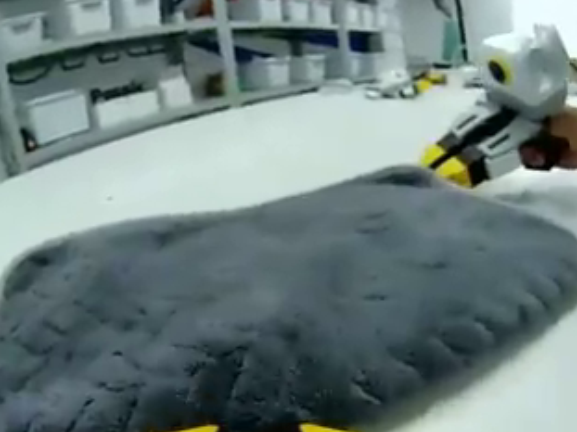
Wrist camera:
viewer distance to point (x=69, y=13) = 1.65 m.
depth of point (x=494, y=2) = 4.35 m.
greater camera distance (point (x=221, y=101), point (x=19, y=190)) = Point (x=221, y=101).
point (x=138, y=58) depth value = 2.59 m.
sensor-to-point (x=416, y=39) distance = 4.98 m.
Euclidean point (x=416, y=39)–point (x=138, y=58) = 3.99 m.
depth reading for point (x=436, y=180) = 0.32 m.
